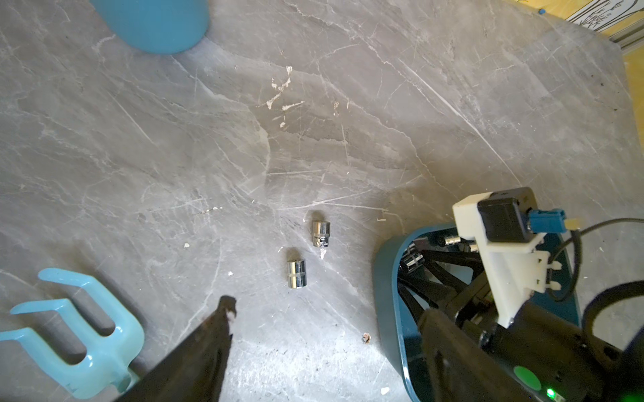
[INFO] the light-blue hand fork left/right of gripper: left
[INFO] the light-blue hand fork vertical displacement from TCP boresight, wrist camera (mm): down: 117
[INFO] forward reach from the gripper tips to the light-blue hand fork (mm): 42
